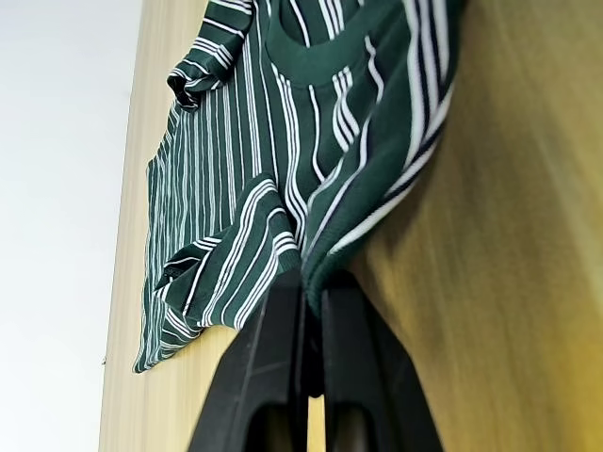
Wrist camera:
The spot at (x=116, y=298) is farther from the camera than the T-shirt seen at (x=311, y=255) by eighteen inches.
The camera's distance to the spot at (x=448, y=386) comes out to three inches.
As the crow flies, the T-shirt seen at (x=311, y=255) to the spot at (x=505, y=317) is two inches.
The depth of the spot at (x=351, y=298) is three inches.
